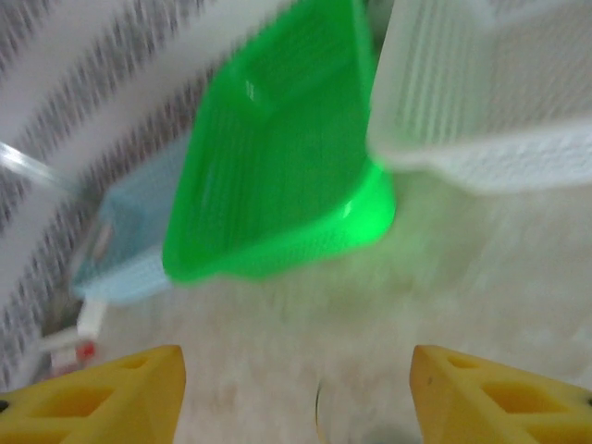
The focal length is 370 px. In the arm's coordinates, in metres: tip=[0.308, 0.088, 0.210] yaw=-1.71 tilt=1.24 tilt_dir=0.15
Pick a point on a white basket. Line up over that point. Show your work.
White basket: at (482, 94)
Spot straight below the gripper: below the picture
Error right in the picture ≈ 0.077 m
Error up in the picture ≈ 0.263 m
Picture right, in the arm's axes = (cos(yaw), sin(yaw)) = (cos(-1.71), sin(-1.71)) = (-0.139, -0.990)
Picture up, in the arm's axes = (-sin(yaw), cos(yaw)) = (0.990, -0.139)
Move = error right * picture right + error up * picture up = 0.077 * (-0.139, -0.990) + 0.263 * (0.990, -0.139) = (0.250, -0.113) m
Goal = tip + move = (0.308, 0.088) + (0.250, -0.113) = (0.558, -0.025) m
Distance to move = sqrt(0.250^2 + (-0.113)^2) = 0.274 m
Lined up before the move (within 0.02 m)? 0.274 >= 0.02, so no
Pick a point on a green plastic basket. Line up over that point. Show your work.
Green plastic basket: at (282, 190)
Spot straight below the gripper: below the picture
Error right in the picture ≈ -0.163 m
Error up in the picture ≈ 0.297 m
Picture right, in the arm's axes = (cos(yaw), sin(yaw)) = (cos(-1.71), sin(-1.71)) = (-0.139, -0.990)
Picture up, in the arm's axes = (-sin(yaw), cos(yaw)) = (0.990, -0.139)
Move = error right * picture right + error up * picture up = -0.163 * (-0.139, -0.990) + 0.297 * (0.990, -0.139) = (0.317, 0.120) m
Goal = tip + move = (0.308, 0.088) + (0.317, 0.120) = (0.625, 0.208) m
Distance to move = sqrt(0.317^2 + 0.120^2) = 0.339 m
Lined up before the move (within 0.02 m)? 0.339 >= 0.02, so no
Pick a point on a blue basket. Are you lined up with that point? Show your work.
Blue basket: at (128, 268)
Spot straight below the gripper: below the picture
Error right in the picture ≈ -0.373 m
Error up in the picture ≈ 0.231 m
Picture right, in the arm's axes = (cos(yaw), sin(yaw)) = (cos(-1.71), sin(-1.71)) = (-0.139, -0.990)
Picture up, in the arm's axes = (-sin(yaw), cos(yaw)) = (0.990, -0.139)
Move = error right * picture right + error up * picture up = -0.373 * (-0.139, -0.990) + 0.231 * (0.990, -0.139) = (0.281, 0.337) m
Goal = tip + move = (0.308, 0.088) + (0.281, 0.337) = (0.589, 0.425) m
Distance to move = sqrt(0.281^2 + 0.337^2) = 0.439 m
Lined up (within 0.02 m)? 0.439 >= 0.02, so no
